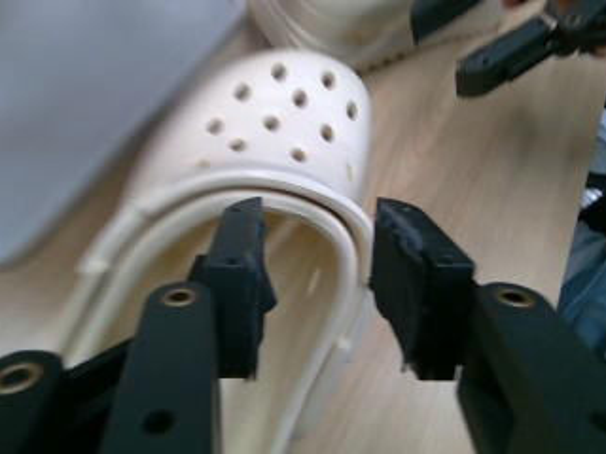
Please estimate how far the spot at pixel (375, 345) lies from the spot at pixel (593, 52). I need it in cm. 17.0 cm
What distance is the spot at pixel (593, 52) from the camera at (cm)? 18.9 cm
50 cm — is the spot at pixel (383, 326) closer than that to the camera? Yes
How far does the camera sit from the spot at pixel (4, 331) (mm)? 168 mm
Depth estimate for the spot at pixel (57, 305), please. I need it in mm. 179 mm
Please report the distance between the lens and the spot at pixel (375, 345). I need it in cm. 22.1 cm
